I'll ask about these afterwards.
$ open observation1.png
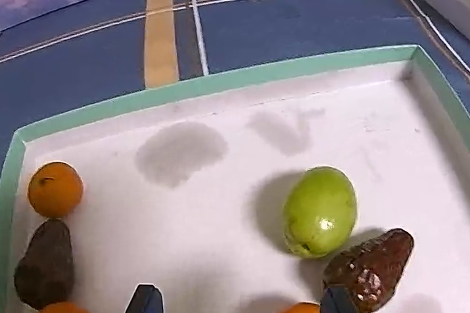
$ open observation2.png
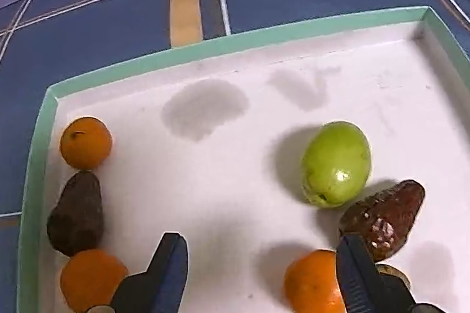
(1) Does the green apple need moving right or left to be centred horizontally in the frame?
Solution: left
